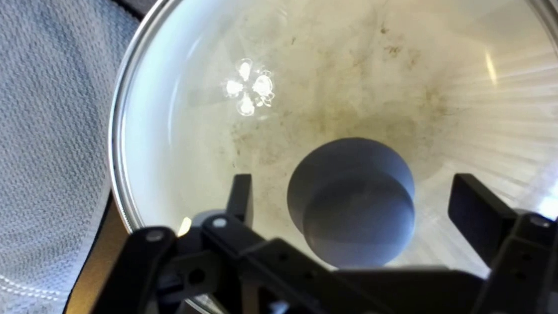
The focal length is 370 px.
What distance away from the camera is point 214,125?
0.28 metres

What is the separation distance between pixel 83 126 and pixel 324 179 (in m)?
0.20

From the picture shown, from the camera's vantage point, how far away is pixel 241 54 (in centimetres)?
25.5

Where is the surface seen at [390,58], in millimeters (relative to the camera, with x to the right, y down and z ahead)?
(78, -69, 255)

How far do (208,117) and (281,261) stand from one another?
0.652ft

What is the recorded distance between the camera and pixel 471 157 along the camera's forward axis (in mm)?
270

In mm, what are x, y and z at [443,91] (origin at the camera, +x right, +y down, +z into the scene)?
(119, -47, 262)

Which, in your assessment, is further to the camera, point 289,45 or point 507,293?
point 289,45

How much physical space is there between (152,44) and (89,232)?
0.20 meters

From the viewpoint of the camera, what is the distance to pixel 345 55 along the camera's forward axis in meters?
0.26

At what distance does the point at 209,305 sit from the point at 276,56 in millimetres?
178

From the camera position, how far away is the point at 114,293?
0.09m

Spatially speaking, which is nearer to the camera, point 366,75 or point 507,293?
point 507,293

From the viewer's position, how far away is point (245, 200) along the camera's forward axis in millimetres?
132

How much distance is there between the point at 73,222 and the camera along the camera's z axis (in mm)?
312

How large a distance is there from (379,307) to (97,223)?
296 mm

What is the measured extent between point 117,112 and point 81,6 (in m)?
0.09

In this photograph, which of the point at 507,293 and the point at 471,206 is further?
the point at 471,206

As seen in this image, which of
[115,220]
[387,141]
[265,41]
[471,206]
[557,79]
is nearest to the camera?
[471,206]

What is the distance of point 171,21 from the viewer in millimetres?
190

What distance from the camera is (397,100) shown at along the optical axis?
0.27 metres

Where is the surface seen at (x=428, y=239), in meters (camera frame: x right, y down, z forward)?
(0.114, 0.064, 0.279)

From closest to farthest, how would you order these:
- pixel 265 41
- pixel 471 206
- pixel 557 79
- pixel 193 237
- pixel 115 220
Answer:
1. pixel 193 237
2. pixel 471 206
3. pixel 557 79
4. pixel 265 41
5. pixel 115 220
